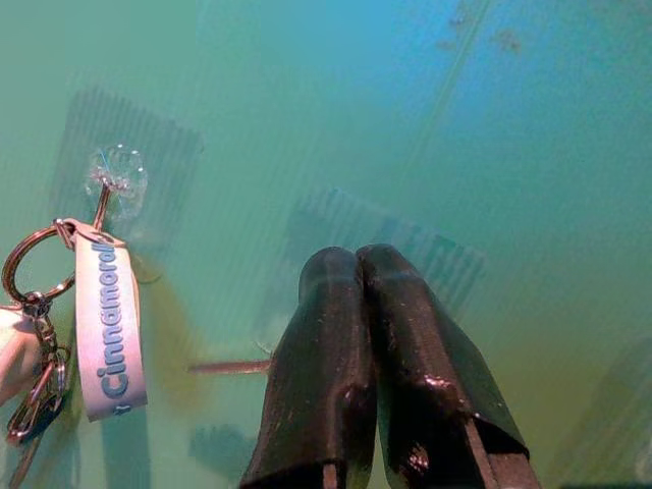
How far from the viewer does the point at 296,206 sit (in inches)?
4.89

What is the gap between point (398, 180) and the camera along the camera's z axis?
4.57 inches

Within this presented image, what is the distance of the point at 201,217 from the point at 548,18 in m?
0.112

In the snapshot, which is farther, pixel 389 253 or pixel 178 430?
pixel 178 430

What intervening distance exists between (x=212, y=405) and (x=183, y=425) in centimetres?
1.4

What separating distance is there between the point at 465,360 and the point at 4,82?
171mm

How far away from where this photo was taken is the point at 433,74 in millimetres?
111

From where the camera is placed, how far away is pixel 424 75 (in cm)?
11.1

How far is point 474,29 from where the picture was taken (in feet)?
0.352

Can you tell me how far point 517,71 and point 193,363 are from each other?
130mm

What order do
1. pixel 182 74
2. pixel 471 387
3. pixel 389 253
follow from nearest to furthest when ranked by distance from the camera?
pixel 471 387 < pixel 389 253 < pixel 182 74

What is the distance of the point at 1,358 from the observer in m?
0.124

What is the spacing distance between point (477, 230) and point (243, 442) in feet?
0.327

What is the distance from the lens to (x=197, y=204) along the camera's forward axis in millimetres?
132

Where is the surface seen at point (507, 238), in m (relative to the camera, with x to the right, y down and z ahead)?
(0.048, 0.000, 0.109)

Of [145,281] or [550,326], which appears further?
[145,281]

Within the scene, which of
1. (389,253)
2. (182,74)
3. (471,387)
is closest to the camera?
(471,387)

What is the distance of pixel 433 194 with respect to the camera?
4.48 inches

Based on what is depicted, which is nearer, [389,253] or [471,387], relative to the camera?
[471,387]

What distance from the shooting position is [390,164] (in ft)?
0.381

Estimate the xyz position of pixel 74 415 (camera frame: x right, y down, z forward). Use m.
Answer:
(-0.094, 0.066, 0.154)

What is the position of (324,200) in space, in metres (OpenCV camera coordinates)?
(0.000, -0.012, 0.122)

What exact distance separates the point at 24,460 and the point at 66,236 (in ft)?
0.311
